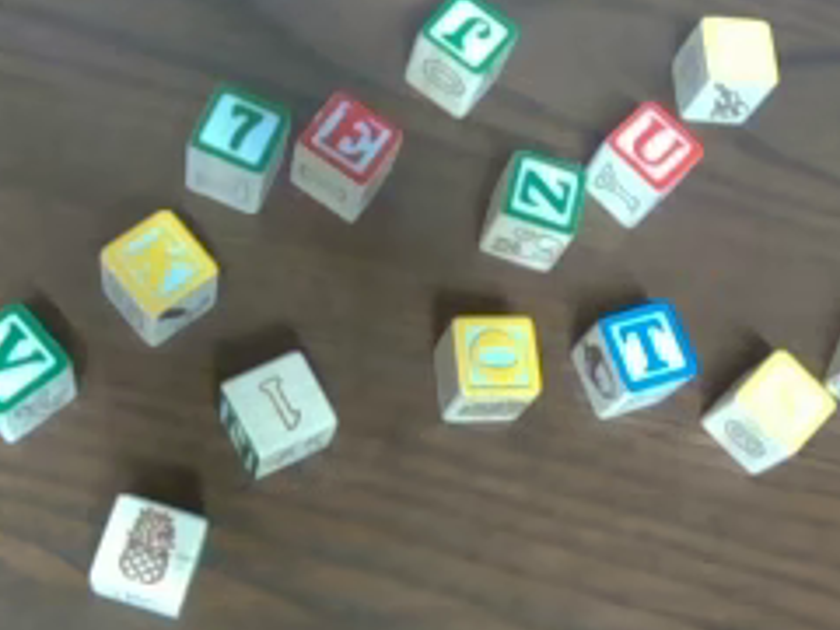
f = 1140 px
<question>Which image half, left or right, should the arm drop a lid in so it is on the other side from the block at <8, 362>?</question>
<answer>Right</answer>
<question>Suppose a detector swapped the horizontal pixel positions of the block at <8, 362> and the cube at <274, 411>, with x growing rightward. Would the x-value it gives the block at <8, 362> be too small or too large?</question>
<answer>Too large</answer>
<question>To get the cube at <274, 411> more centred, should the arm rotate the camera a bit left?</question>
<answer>Yes</answer>
